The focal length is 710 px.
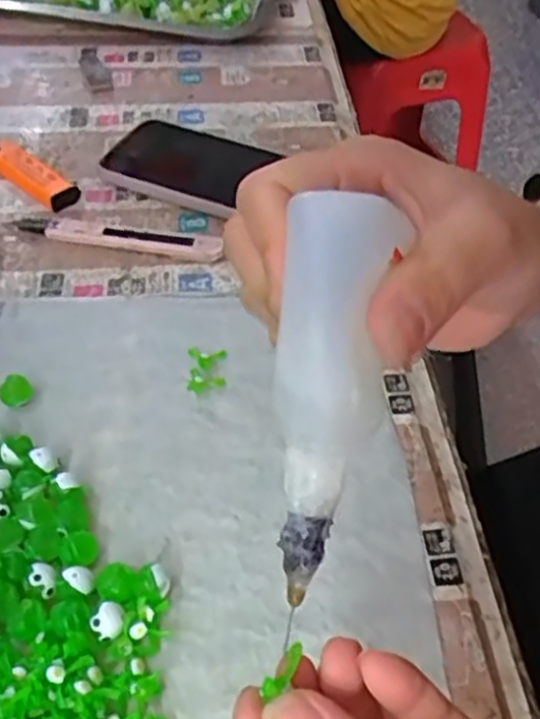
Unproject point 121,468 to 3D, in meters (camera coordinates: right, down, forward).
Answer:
(-0.071, 0.053, 0.344)

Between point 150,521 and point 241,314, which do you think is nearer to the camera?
point 150,521

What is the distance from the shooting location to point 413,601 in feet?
0.963

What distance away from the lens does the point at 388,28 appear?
3.950 feet

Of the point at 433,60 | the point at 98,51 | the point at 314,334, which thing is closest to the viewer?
the point at 314,334

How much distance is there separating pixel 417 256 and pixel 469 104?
1.420 m

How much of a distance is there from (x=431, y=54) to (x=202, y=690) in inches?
51.05

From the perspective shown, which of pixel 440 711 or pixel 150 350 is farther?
pixel 150 350

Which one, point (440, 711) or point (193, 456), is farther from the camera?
point (193, 456)

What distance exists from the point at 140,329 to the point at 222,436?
0.090 metres

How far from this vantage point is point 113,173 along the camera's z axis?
19.56 inches

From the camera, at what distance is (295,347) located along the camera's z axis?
0.554 ft

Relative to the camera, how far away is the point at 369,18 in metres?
1.184

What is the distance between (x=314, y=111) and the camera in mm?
579

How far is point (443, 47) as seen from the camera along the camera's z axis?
1.329 m

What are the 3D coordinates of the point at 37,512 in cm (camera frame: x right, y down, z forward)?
(-10.2, 6.8, 31.5)

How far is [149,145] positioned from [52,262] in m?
0.128

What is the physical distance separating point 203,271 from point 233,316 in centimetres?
4.8

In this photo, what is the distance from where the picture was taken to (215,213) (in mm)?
477

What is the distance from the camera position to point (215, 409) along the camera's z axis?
369mm

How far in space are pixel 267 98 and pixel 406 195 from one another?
0.432m

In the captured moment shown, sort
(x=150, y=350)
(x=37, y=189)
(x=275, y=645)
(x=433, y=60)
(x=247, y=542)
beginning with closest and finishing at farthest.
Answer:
(x=275, y=645) → (x=247, y=542) → (x=150, y=350) → (x=37, y=189) → (x=433, y=60)

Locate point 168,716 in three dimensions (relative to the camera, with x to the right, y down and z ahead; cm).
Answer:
(-3.8, 13.5, 26.5)
